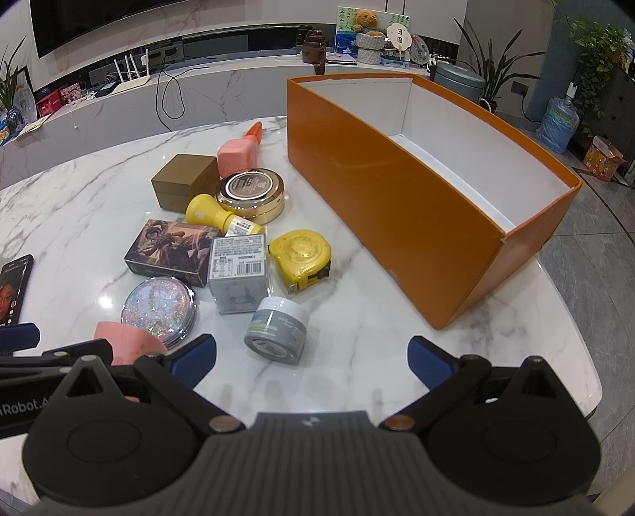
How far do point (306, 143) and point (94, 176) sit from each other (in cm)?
36.6

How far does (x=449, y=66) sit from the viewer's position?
1048 mm

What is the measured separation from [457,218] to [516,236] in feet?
0.143

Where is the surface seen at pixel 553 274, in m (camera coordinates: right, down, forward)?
(0.875, 0.027, 0.831)

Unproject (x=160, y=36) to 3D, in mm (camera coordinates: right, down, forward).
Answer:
(-800, -1195, 1034)

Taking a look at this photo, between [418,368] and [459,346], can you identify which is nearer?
[418,368]

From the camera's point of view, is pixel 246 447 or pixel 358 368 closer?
pixel 246 447

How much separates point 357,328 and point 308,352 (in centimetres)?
4.5

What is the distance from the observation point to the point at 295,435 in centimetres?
5.3

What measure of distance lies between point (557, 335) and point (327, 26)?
1.628 metres

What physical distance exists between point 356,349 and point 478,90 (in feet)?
4.520

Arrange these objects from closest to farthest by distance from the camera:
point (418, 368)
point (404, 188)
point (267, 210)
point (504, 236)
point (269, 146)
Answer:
point (418, 368) → point (504, 236) → point (404, 188) → point (267, 210) → point (269, 146)

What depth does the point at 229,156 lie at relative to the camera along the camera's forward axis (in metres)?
0.327

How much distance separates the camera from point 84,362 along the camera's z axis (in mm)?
68

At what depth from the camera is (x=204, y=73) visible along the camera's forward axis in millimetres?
1080

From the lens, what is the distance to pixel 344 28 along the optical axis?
115.4 centimetres

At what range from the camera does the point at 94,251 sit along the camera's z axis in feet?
0.922

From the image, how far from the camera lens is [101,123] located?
1.109m

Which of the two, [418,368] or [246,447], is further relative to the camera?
[418,368]

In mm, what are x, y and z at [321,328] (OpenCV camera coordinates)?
(5, 49, 240)

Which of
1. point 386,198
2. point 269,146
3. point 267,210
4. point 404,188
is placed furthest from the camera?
point 269,146

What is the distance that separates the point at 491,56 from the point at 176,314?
1.919 meters

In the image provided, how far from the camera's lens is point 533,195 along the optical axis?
283 millimetres
